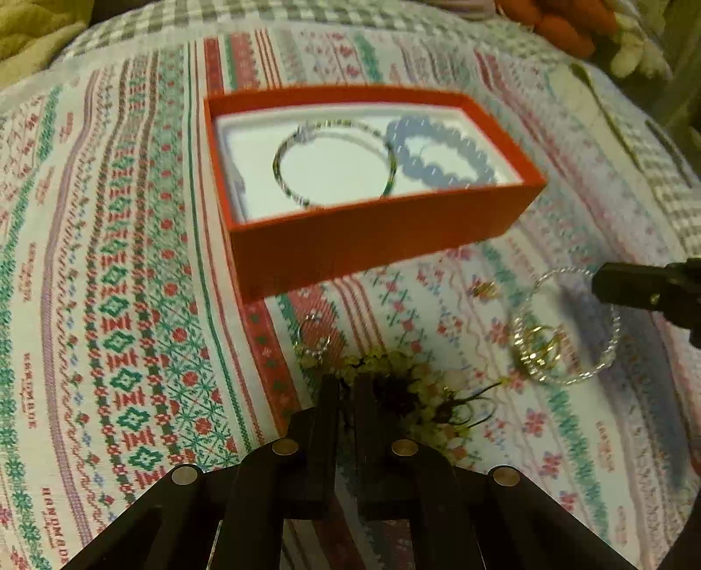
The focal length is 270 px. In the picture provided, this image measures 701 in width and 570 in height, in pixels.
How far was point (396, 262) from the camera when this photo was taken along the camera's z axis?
0.162 meters

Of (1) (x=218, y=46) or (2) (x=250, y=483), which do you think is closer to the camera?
(2) (x=250, y=483)

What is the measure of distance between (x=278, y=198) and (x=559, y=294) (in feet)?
0.601

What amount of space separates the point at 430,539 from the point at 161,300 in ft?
0.457

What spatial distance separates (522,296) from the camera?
173 millimetres

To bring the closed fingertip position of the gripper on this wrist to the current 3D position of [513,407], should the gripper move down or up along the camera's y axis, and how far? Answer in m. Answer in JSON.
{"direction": "down", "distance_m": 0.025}

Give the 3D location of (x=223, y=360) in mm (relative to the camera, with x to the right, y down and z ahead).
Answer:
(-55, 28, 125)

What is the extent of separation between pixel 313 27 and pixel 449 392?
322mm

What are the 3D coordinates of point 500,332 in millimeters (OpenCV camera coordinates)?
(83, 21, 159)

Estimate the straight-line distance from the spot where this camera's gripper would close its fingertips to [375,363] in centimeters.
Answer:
1.4

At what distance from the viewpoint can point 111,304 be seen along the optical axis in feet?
0.389

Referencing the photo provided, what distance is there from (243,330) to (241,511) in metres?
0.090

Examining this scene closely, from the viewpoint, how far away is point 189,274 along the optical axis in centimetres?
13.6

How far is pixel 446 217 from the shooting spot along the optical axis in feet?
0.435

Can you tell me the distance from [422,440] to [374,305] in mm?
68

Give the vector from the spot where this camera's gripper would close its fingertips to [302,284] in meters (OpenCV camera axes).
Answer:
(-0.022, -0.039, 0.012)

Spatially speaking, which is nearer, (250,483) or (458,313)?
(250,483)

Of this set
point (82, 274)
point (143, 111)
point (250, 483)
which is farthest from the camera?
point (143, 111)

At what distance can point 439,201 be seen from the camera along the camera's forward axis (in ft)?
0.383

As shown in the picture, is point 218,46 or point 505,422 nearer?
point 505,422

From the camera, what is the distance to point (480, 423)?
0.444ft

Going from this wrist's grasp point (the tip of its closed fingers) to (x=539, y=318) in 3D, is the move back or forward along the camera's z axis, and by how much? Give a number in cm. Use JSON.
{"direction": "forward", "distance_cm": 3.7}

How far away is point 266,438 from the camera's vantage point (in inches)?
4.53

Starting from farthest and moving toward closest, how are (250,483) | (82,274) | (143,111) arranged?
1. (143,111)
2. (82,274)
3. (250,483)

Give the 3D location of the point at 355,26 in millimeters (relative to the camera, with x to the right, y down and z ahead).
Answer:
(5, -270, 231)

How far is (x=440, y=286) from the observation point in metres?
0.164

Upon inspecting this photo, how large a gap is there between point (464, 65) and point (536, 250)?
0.760ft
